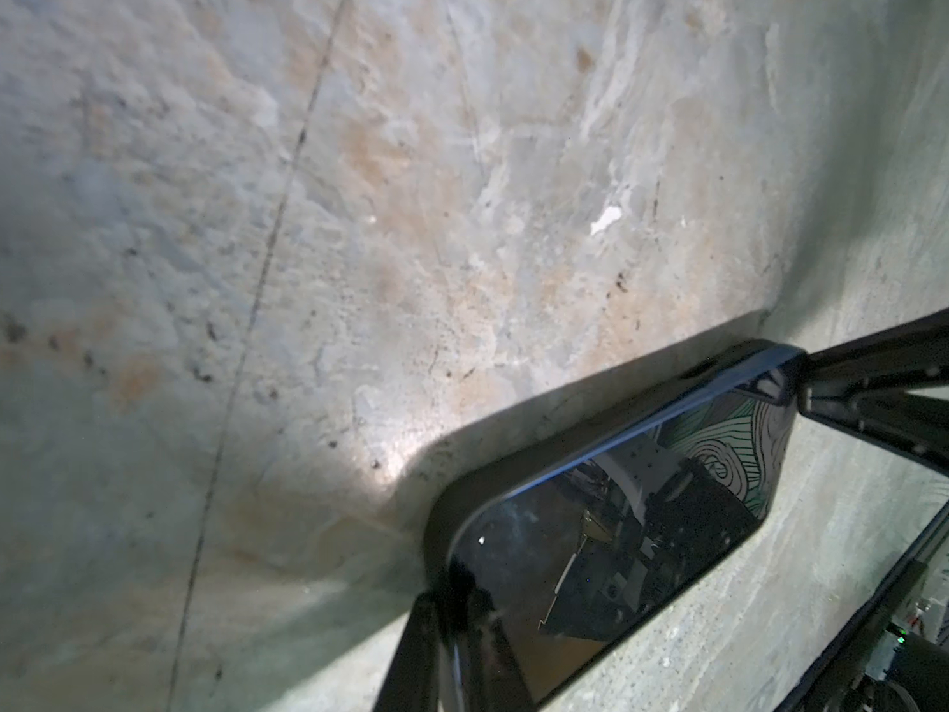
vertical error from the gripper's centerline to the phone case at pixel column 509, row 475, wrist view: 0.023 metres up
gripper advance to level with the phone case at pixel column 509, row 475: 0.016 metres
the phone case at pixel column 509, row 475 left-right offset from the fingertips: 0.014 metres right
